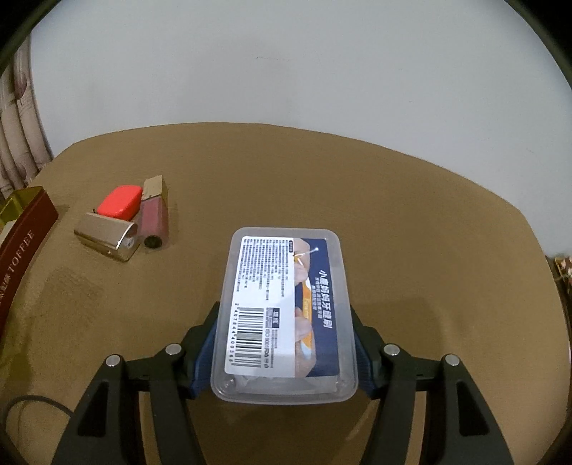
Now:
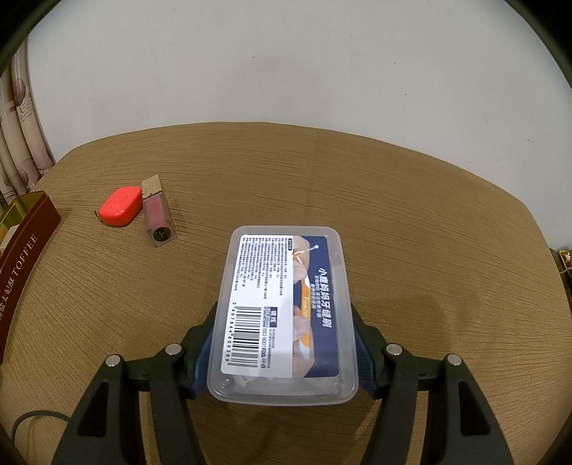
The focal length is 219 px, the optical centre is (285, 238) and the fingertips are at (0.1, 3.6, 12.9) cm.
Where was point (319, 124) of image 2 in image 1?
[318, 127]
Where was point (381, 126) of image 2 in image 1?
[382, 133]
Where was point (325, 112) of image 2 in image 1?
[324, 115]
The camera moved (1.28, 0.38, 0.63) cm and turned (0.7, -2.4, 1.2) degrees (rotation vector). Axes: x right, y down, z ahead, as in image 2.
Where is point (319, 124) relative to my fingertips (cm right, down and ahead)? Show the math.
Match in image 1: (318, 127)
Lens distortion: too large to triangulate
Depth ~ 27.7 cm
Right of the camera ~ 4.8 cm
Down from the camera ~ -16.1 cm
From the fingertips = (right, down, depth) - fingertips = (4.8, -16.1, 27.7) - (0.1, 3.6, 12.9) = (4.7, -19.7, 14.8) cm
Between the fingers? no
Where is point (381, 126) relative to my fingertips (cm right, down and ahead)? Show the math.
Match in image 1: (382, 133)
Lens distortion: too large to triangulate
Depth ~ 25.3 cm
Right of the camera ~ 13.3 cm
Down from the camera ~ -15.5 cm
From the fingertips = (right, down, depth) - fingertips = (13.3, -15.5, 25.3) - (0.1, 3.6, 12.9) = (13.2, -19.1, 12.4) cm
Between the fingers? no
